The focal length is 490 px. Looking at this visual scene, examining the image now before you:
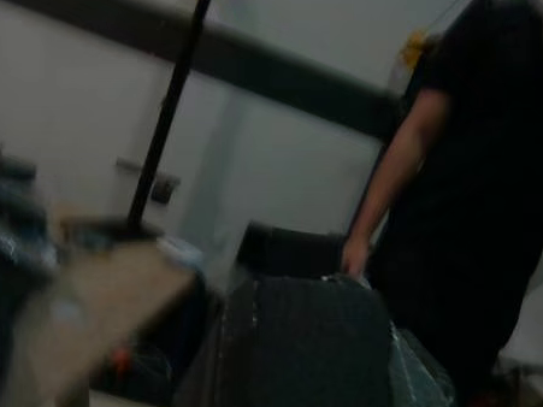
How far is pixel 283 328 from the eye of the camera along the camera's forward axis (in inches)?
2.69

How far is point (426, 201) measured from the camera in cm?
100.4

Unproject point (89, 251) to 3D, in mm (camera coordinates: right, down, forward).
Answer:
(-238, 62, 631)

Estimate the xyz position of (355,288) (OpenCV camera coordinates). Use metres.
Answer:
(0.013, 0.013, 0.076)

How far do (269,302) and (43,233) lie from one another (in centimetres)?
58.0

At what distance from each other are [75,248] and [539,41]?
0.89m

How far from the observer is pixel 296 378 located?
0.06m

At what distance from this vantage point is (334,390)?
6.2 cm

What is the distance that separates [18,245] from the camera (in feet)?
1.61

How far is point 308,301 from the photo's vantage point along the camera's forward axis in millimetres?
73

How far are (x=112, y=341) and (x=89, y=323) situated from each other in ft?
0.11

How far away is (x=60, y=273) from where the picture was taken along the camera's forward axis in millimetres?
531

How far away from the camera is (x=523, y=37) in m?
0.95

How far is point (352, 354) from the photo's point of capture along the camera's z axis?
0.07 metres

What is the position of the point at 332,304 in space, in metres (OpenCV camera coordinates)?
(0.009, 0.015, 0.072)
